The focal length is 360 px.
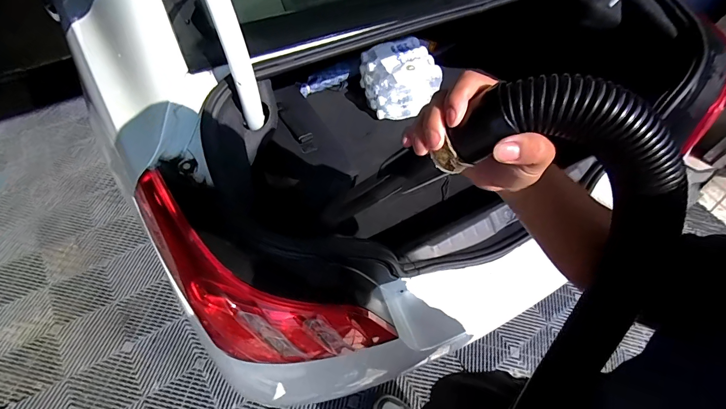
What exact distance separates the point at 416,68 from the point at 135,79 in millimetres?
914

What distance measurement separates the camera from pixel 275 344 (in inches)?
23.41

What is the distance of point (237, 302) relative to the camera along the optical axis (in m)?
0.541

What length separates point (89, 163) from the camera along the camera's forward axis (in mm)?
1968

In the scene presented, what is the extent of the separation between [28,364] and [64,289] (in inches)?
12.13

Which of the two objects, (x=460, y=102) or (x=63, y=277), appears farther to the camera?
(x=63, y=277)

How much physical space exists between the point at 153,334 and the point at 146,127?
112.5 cm

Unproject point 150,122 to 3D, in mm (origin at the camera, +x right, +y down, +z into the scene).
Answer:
(-377, -146, 632)

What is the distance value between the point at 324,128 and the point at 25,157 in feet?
6.892

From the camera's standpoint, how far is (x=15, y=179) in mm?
1950

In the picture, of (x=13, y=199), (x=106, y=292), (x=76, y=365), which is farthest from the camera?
(x=13, y=199)

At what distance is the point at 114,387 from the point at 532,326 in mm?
1670

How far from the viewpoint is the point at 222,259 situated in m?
0.539

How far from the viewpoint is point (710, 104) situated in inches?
40.21

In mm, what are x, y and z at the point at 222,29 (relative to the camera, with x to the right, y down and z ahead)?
(-217, -272, 552)

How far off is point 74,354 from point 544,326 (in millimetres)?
1905

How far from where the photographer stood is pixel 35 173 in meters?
1.969

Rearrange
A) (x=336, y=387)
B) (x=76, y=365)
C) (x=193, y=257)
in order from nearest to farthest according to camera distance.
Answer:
(x=193, y=257) → (x=336, y=387) → (x=76, y=365)

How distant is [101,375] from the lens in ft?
4.399

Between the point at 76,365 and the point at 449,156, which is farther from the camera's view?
the point at 76,365

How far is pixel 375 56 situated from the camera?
1.370 metres

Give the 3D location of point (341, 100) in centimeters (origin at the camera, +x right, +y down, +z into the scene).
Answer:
(-8.7, -42.7, 145.7)

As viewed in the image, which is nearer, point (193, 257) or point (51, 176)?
point (193, 257)
